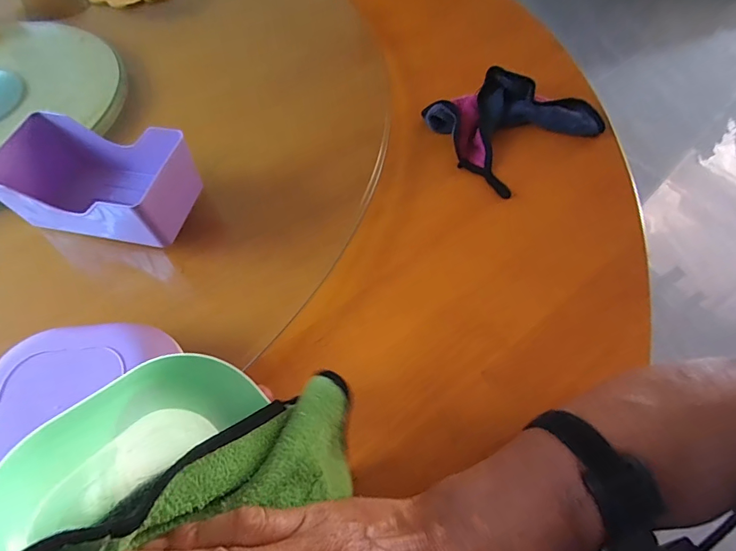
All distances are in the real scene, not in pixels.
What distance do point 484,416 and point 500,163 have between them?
26.8 centimetres

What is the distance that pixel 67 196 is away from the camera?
1.229ft

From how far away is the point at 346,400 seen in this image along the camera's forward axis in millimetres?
252

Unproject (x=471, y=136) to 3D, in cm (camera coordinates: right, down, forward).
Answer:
(11.5, -15.4, 45.1)

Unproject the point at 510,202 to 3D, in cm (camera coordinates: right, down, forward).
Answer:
(14.8, -7.6, 42.3)

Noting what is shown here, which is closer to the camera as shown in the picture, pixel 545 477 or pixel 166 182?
pixel 545 477

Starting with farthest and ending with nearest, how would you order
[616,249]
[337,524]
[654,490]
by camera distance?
[616,249]
[654,490]
[337,524]

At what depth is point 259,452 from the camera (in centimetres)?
21.0

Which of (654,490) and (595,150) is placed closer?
(654,490)

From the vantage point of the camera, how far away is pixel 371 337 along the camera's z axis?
36.0cm

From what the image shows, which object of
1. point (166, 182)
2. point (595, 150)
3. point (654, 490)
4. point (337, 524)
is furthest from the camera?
point (595, 150)

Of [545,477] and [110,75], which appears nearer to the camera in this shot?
[545,477]

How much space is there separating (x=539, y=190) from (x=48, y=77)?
596mm

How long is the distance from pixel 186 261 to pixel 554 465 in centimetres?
34.6

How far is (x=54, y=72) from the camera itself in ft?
1.660

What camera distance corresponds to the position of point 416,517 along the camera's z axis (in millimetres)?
204

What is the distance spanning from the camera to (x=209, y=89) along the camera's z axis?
1.593 ft

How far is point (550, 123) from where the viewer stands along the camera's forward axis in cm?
47.8

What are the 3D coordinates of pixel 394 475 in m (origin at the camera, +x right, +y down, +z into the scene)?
(0.020, 0.148, 0.302)

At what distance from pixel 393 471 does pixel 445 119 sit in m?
0.360

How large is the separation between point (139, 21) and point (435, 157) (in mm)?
458

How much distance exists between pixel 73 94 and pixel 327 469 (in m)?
0.524

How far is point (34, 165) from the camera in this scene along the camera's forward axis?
1.185ft
